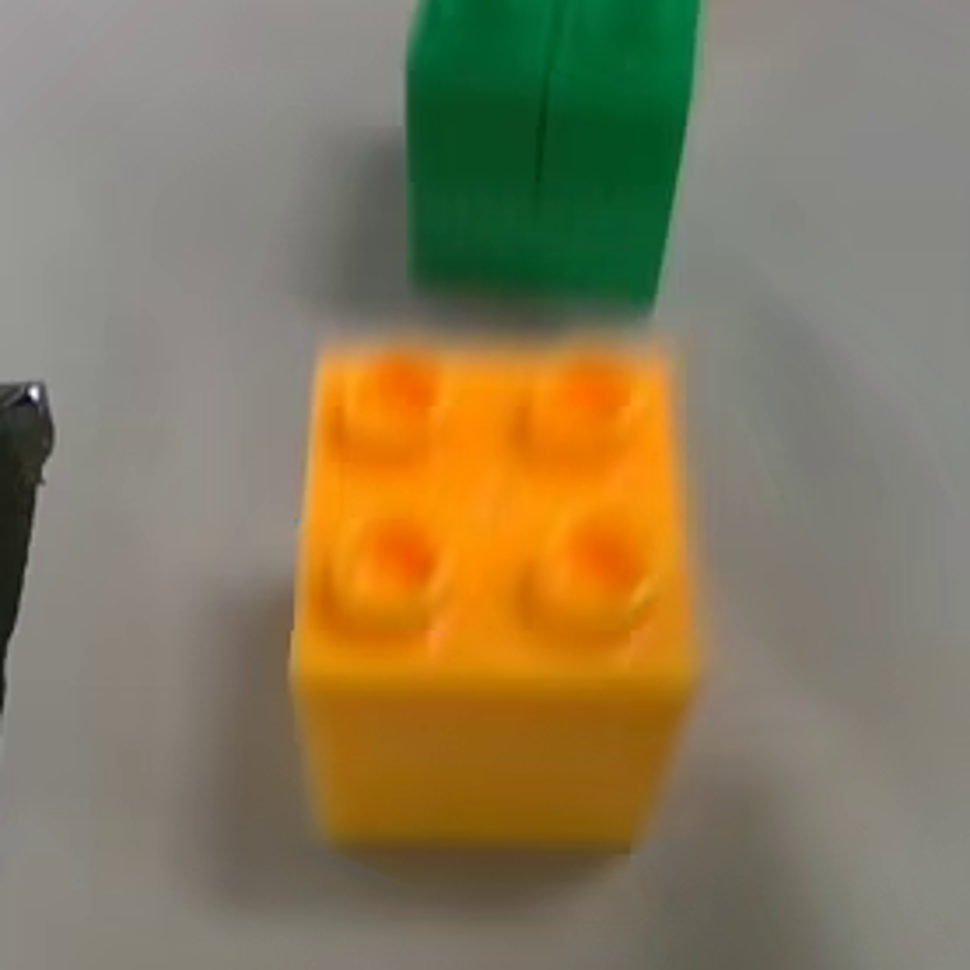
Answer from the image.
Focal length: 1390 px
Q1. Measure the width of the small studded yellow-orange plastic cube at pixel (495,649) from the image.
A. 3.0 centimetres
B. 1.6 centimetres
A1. A.

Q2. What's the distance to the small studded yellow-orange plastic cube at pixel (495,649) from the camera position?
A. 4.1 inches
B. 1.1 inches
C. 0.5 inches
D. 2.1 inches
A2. A.

